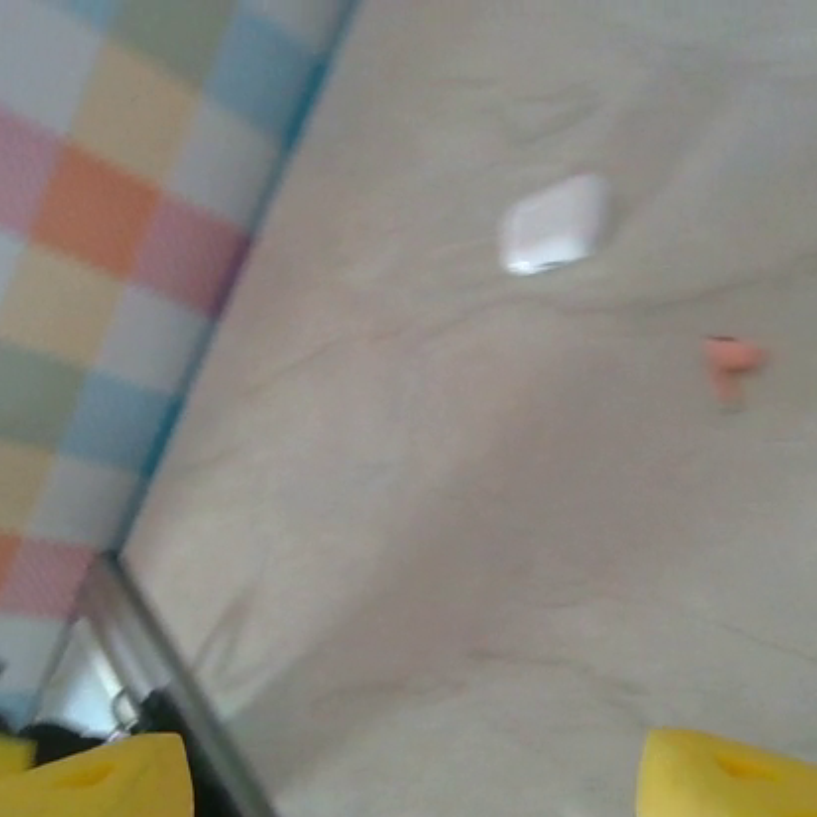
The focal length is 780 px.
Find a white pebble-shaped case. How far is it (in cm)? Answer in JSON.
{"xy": [554, 223], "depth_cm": 40.8}
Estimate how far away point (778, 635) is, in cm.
30.1
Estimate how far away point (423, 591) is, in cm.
44.5
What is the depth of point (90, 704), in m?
0.713
